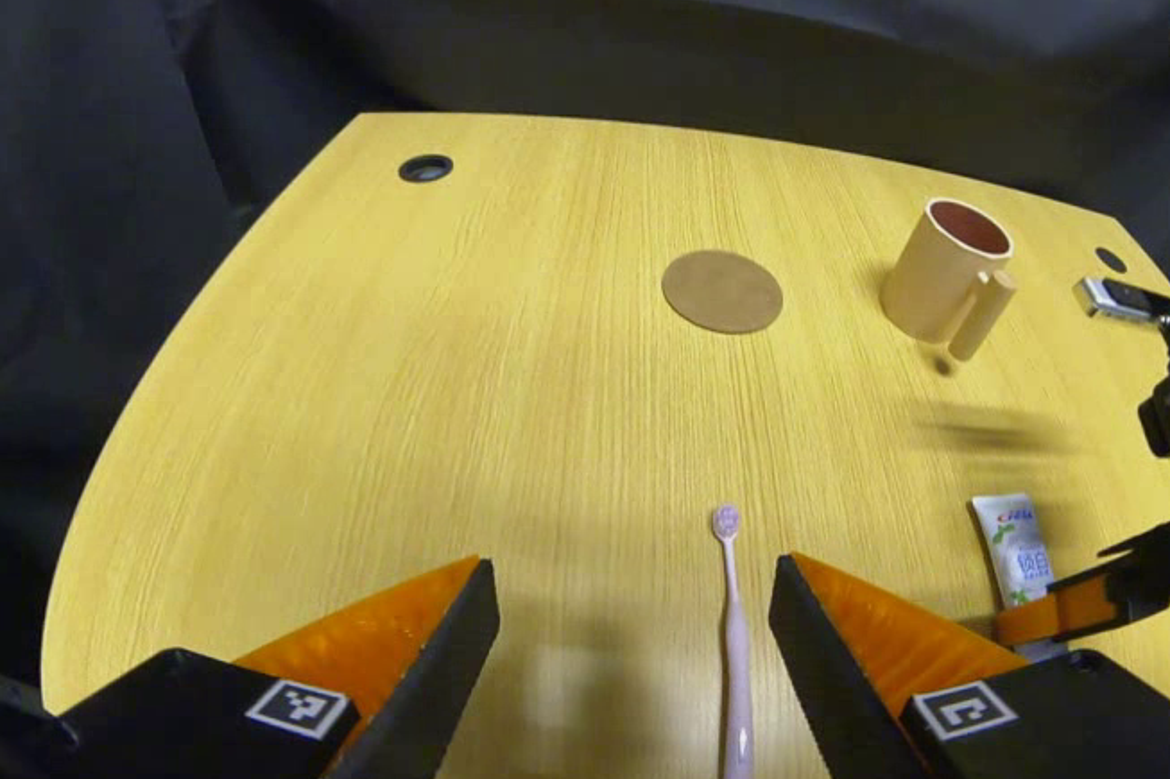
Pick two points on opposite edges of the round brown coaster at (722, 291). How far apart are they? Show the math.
Real span ≈ 7.7 cm
Edges: (667, 265), (775, 318)
Span in pixels = √((775 - 667)² + (318 - 265)²) = 120 px
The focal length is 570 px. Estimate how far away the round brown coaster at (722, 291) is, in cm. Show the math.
Depth = focal length · real span / span in pixels = 570 · 7.7 / 120 = 36.6 cm
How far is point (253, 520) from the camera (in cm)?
20.1
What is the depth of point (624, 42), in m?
0.456
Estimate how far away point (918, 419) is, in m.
0.286
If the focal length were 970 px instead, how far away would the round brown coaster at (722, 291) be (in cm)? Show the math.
Depth = focal length · real span / span in pixels = 970 · 7.7 / 120 = 62.2 cm
